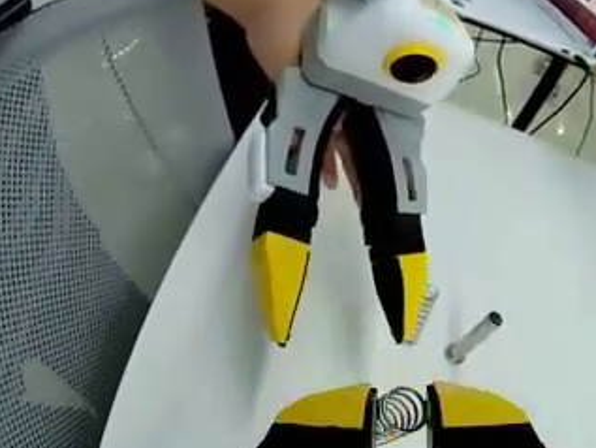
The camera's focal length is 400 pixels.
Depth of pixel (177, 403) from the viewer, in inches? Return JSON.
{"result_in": 8.4}
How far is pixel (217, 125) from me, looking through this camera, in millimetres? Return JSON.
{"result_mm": 360}
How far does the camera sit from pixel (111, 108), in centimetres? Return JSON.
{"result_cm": 25.1}
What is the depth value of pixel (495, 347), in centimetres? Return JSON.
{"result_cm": 27.3}
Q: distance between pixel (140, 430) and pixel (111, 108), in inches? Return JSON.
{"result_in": 8.1}
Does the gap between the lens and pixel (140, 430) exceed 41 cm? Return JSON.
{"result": false}
